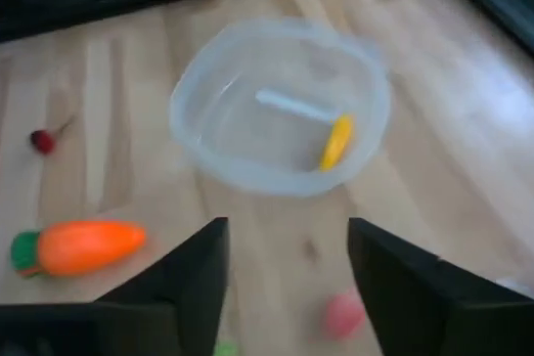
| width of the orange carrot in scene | 36 mm |
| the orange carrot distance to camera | 232 mm |
